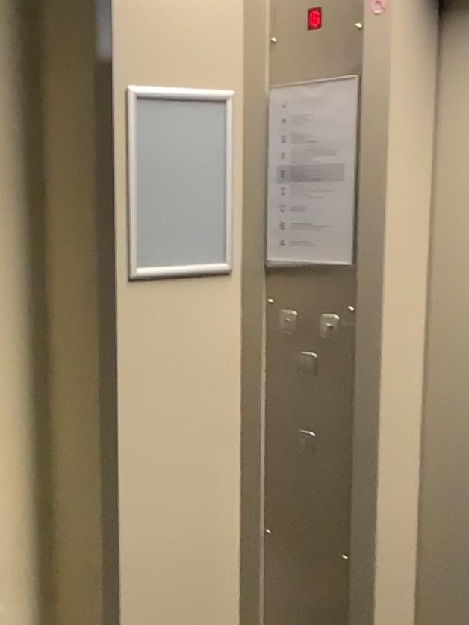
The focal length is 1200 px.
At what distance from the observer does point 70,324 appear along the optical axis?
3094 mm

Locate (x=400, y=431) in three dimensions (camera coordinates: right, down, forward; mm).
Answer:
(395, 282, 2859)

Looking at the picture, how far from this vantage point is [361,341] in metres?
2.83

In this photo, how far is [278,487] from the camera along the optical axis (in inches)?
123

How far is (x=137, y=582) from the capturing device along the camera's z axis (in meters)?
3.03

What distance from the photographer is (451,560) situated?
2875mm

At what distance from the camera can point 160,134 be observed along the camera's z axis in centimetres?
300

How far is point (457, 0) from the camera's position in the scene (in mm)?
2798

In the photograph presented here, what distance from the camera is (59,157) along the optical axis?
3.05 m

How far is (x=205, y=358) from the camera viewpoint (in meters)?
3.09
